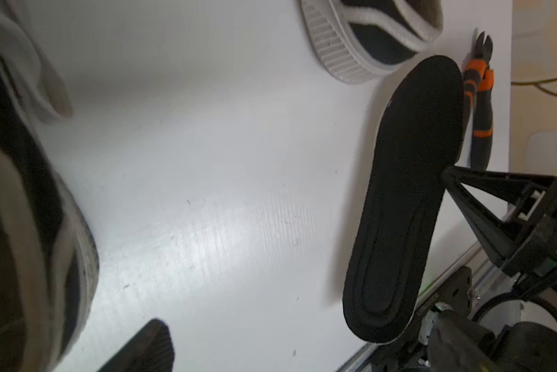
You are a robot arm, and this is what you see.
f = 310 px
Q: The black insole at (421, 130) within 40 cm of the fingers' ends? (Y/N)
A: Y
